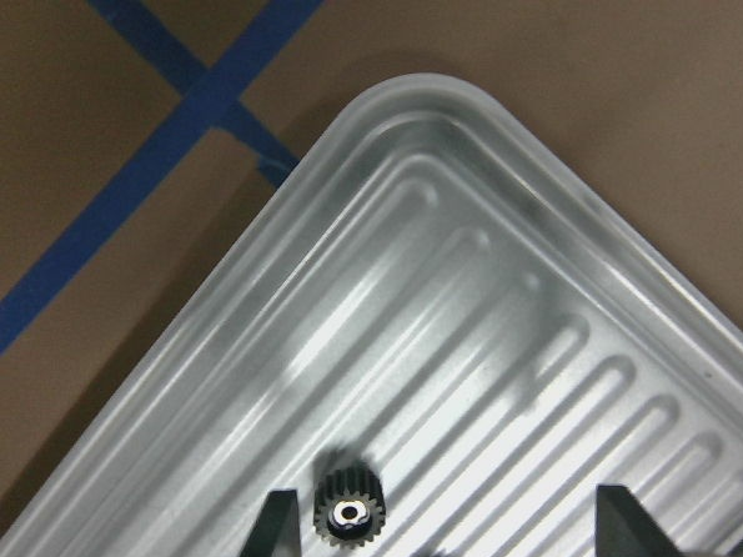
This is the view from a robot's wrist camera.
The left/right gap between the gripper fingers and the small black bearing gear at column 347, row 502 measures 0.029 m to the left.
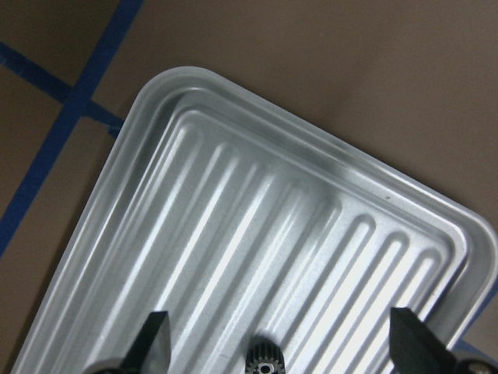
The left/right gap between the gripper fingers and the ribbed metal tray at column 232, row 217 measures 0.022 m to the left.
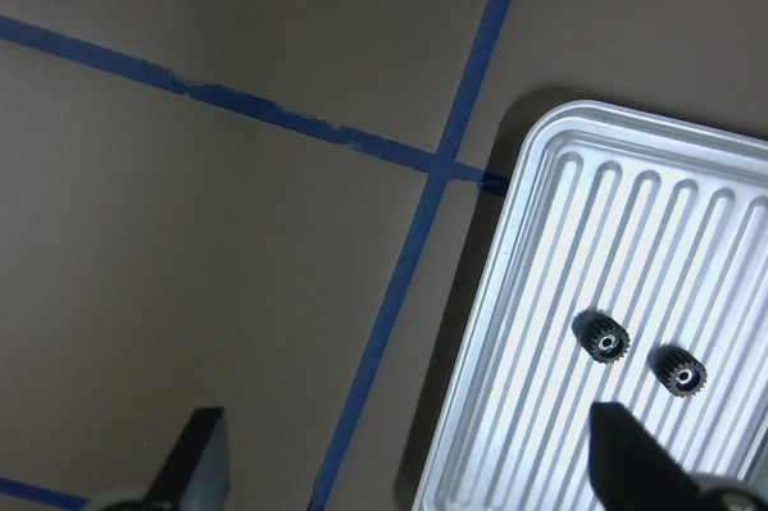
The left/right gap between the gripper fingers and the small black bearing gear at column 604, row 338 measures 0.112 m to the right.
